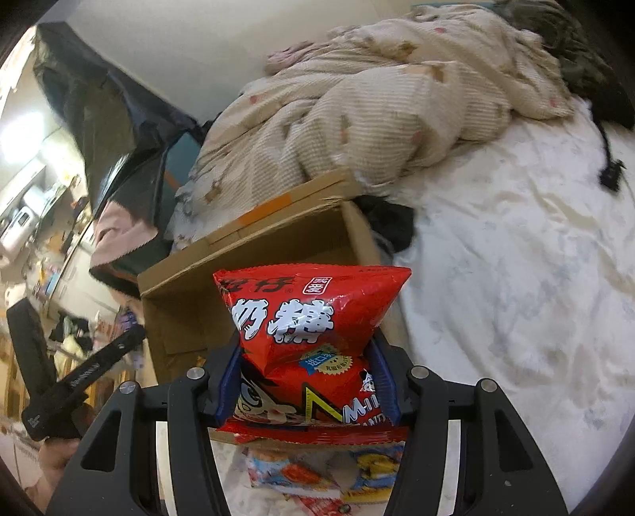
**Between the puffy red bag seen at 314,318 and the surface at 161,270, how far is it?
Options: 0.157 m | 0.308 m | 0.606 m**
0.308 m

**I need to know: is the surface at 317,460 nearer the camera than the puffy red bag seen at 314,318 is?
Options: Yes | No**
No

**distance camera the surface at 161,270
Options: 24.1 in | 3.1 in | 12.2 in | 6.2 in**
12.2 in

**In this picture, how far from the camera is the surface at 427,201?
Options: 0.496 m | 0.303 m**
0.303 m

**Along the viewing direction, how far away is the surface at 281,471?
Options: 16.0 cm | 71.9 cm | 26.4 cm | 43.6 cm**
16.0 cm

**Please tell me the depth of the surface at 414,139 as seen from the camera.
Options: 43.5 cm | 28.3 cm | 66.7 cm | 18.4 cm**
28.3 cm

